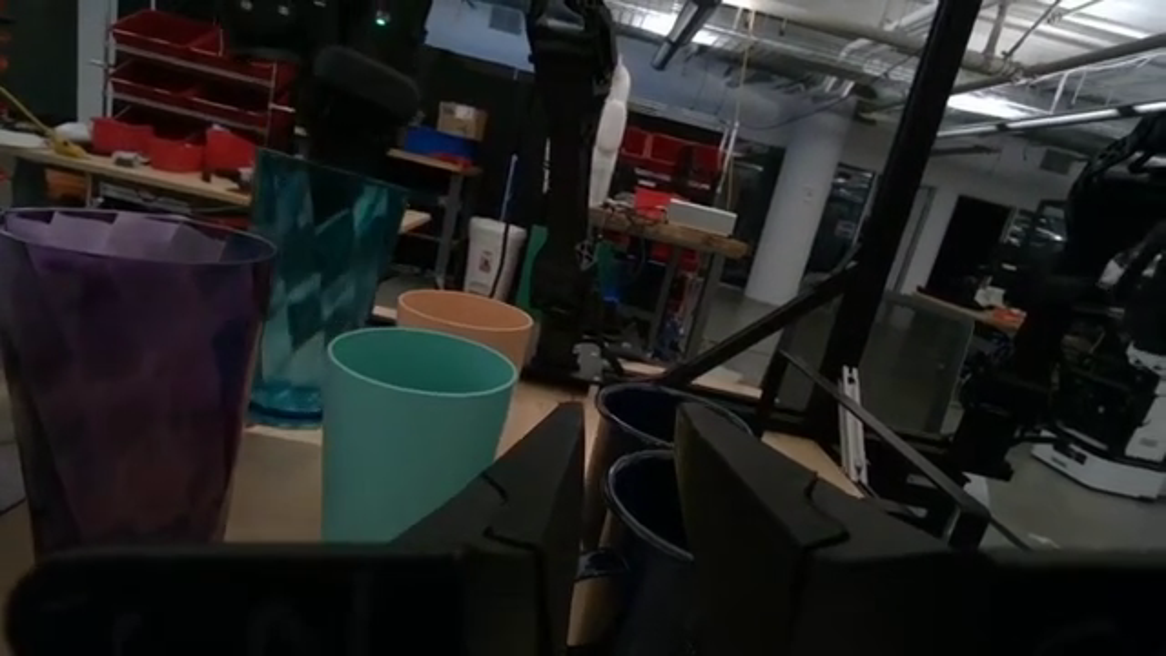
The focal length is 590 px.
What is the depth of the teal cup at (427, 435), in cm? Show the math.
Real span ≈ 6.8 cm
Endpoints: (325, 435), (500, 435)
Span in the image = 500 - 325 = 175 px
Depth = focal length · real span / span in the image = 590 · 6.8 / 175 = 22.9 cm
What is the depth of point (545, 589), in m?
0.06
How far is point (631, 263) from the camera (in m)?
3.49
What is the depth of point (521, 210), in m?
3.62
